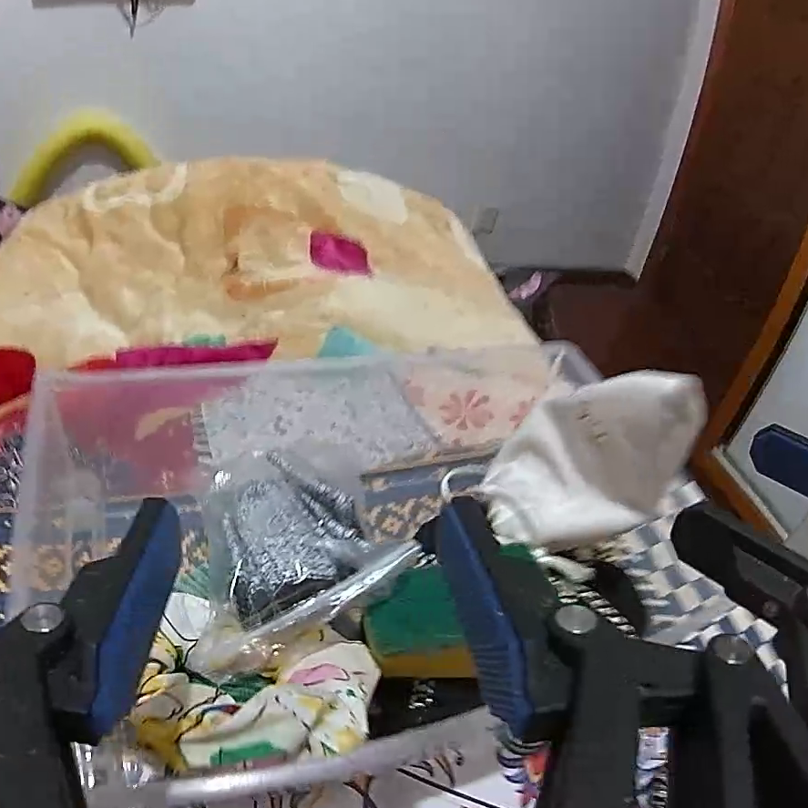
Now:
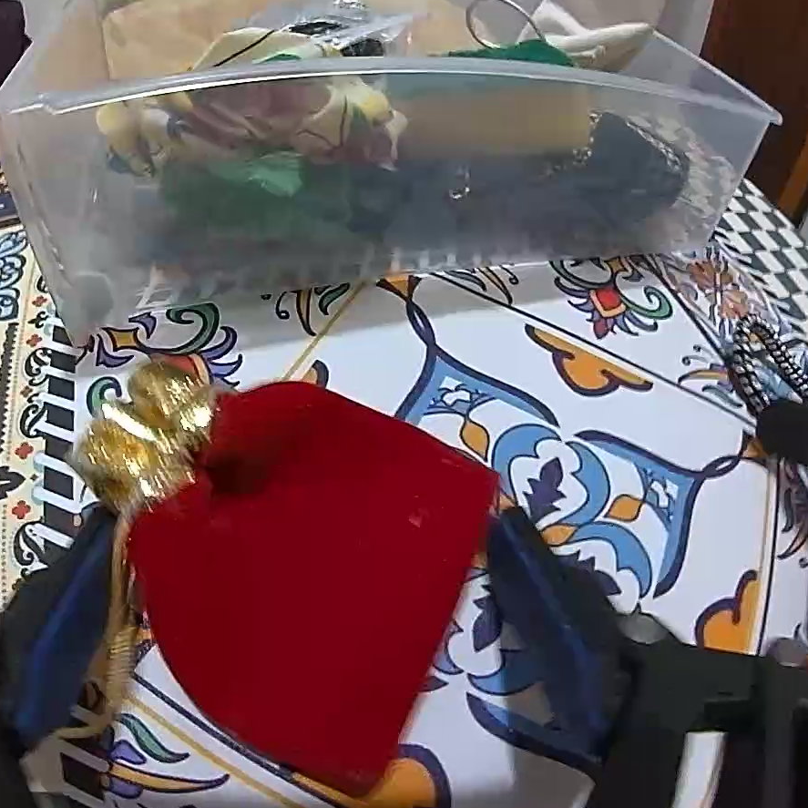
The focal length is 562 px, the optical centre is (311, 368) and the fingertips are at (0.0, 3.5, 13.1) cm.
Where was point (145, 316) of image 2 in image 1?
out of view
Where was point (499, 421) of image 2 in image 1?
out of view
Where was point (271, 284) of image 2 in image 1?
[251, 790]
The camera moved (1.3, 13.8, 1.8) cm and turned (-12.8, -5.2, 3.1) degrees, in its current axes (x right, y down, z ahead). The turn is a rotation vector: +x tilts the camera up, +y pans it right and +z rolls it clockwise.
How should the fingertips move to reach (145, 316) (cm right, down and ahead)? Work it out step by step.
Match in image 1: out of view, so can't triangulate
Depth ≈ 16.6 cm
Right of the camera ≈ -5.1 cm
Down from the camera ≈ -1.6 cm
Offset = (right, down, depth) - fingertips = (-5.1, -1.6, 16.6) - (0.0, 3.5, 13.1) = (-5.1, -5.1, 3.5) cm
Between the fingers? no
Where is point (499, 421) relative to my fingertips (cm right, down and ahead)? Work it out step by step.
Match in image 1: out of view, so can't triangulate
Depth ≈ 14.3 cm
Right of the camera ≈ 5.0 cm
Down from the camera ≈ 1.4 cm
Offset = (right, down, depth) - fingertips = (5.0, 1.4, 14.3) - (0.0, 3.5, 13.1) = (5.0, -2.1, 1.2) cm
Between the fingers? no
